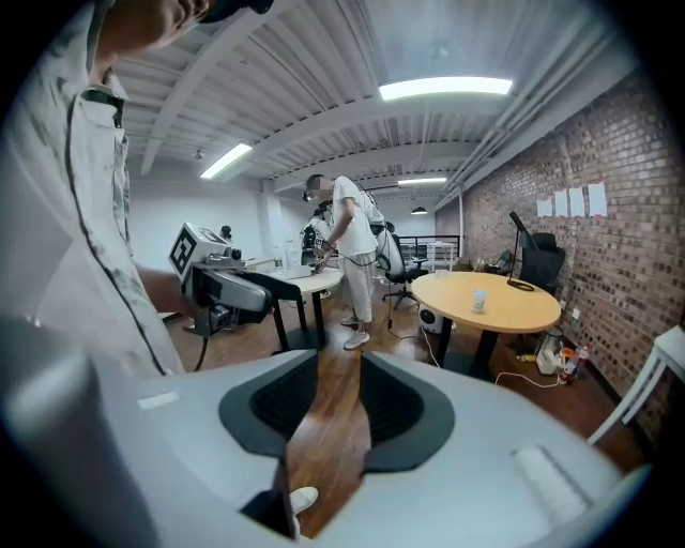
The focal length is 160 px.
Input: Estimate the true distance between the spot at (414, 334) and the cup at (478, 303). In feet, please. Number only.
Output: 3.9
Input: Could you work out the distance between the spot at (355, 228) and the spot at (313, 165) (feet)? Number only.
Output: 10.1
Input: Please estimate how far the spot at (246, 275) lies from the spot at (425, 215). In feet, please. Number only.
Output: 20.0
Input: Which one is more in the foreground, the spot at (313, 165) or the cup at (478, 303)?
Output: cup at (478, 303)
